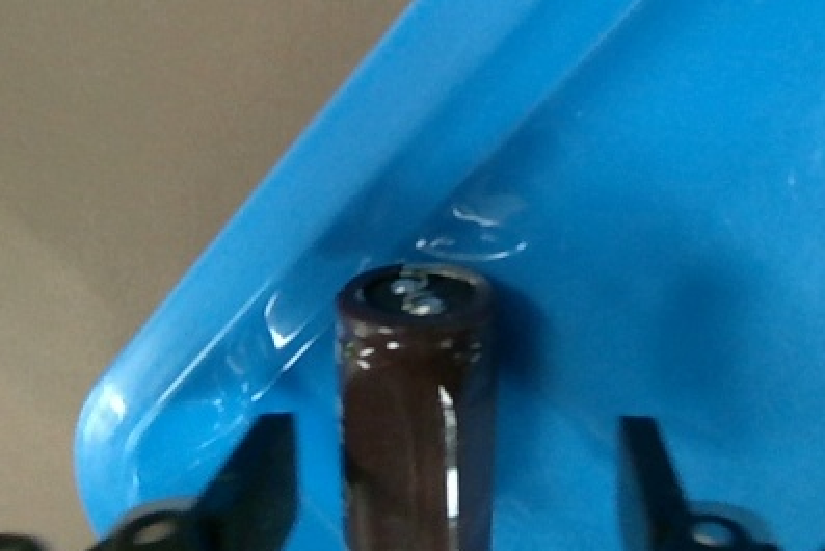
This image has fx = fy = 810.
Gripper-frame vertical error to the dark electrolytic capacitor at (412, 321)? Report lengths in mm. Answer in a sentence.
The dark electrolytic capacitor at (412, 321) is 41 mm up.

Find the distance between the dark electrolytic capacitor at (412, 321) and the camera. Report lengths in mm. Tell me briefly.
Around 131 mm.

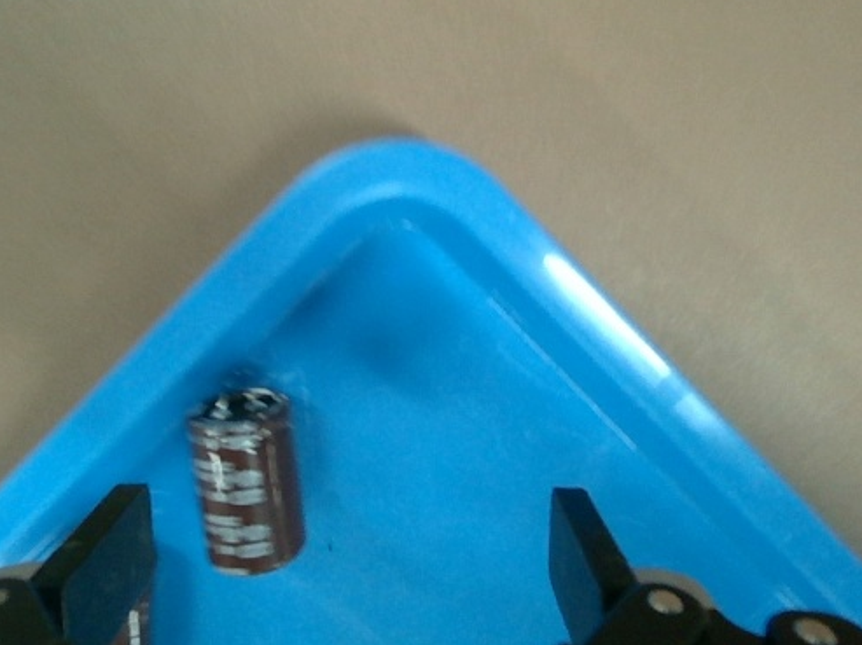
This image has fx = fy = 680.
Gripper-frame vertical error to the capacitor at (245, 474)? Report lengths in mm. Answer in a sentence.
The capacitor at (245, 474) is 8 mm up.

Find the distance between the capacitor at (245, 474) and the camera. Report lengths in mm. Tell me briefly.
Around 175 mm.

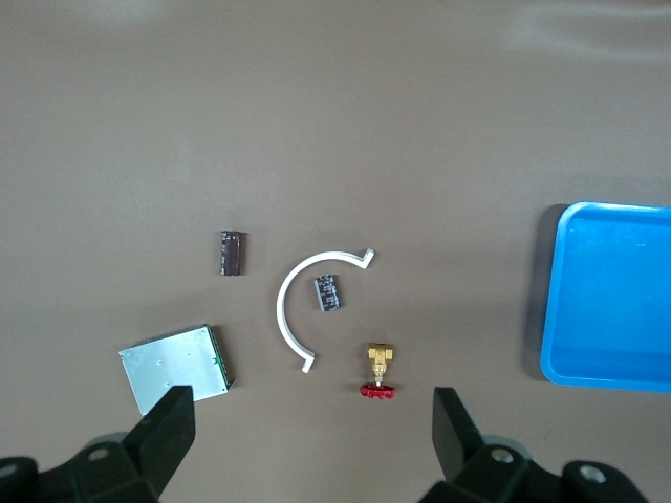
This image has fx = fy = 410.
Gripper-frame vertical error to the dark electrolytic capacitor at (229, 236)? Report lengths in mm. Answer in a sentence.
The dark electrolytic capacitor at (229, 236) is 54 mm up.

Find the distance between the white curved plastic clip at (362, 262) and the camera. Report lengths in mm. Tell me briefly.
Around 566 mm.

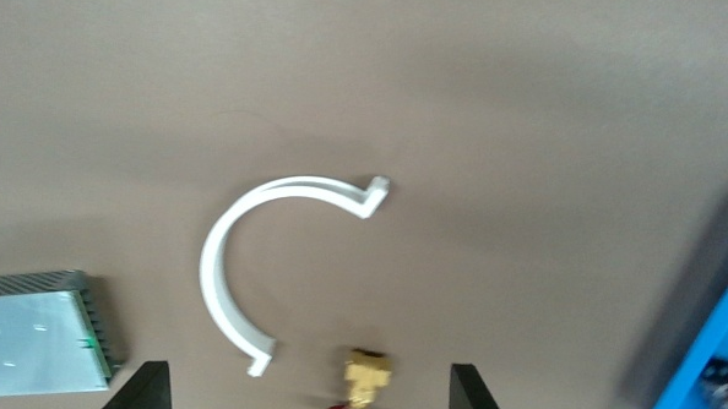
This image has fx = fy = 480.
Gripper-frame vertical error to the white curved plastic strip at (358, 201)? Report lengths in mm. Answer in a sentence.
The white curved plastic strip at (358, 201) is 52 mm up.

Find the distance between the white curved plastic strip at (358, 201) and the camera. Report lengths in mm. Tell me briefly.
Around 346 mm.

